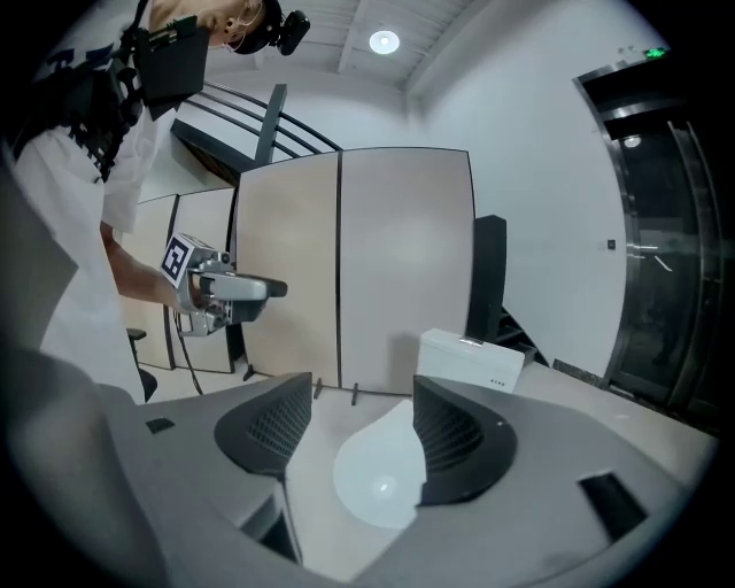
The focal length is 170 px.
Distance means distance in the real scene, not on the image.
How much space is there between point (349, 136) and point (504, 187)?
8.900ft

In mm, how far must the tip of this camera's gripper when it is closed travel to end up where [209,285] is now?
221

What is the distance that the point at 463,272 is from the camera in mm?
1023

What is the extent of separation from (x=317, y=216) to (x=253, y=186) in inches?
26.69

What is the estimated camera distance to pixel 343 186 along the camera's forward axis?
3.486 ft

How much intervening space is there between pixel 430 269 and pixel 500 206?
1.897 m

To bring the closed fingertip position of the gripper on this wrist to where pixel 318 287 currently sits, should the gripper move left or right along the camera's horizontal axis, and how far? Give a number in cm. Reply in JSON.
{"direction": "left", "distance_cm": 29.5}

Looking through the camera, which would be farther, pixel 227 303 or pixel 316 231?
pixel 316 231

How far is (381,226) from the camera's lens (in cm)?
106.8

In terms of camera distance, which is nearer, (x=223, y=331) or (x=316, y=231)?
(x=316, y=231)

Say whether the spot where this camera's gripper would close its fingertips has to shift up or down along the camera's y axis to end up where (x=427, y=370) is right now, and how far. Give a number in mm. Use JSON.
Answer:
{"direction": "down", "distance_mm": 246}

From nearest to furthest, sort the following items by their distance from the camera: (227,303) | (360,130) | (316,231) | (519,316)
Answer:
1. (227,303)
2. (316,231)
3. (519,316)
4. (360,130)

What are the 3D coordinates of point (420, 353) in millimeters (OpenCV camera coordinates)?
(228, 237, 632)

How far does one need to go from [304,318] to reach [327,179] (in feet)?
3.306

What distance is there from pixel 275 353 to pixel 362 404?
82.0 cm

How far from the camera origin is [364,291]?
3.749 feet

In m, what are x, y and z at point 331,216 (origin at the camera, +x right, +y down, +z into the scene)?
(-0.206, -0.508, 1.104)

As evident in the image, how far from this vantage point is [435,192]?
3.222 ft

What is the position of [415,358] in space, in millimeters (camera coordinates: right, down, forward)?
(375, 474, 1154)

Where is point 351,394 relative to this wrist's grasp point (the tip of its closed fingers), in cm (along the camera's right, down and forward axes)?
(-7.2, 75.5, 114.2)

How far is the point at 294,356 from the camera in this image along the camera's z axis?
1.303 metres

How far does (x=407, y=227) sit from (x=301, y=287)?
828mm

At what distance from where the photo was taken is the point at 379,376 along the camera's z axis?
3.985 ft

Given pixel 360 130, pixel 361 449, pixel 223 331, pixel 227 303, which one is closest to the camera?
pixel 227 303

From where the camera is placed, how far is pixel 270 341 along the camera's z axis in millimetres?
1319

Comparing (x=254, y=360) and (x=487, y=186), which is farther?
(x=487, y=186)

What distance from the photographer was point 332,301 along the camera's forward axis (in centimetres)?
118.7
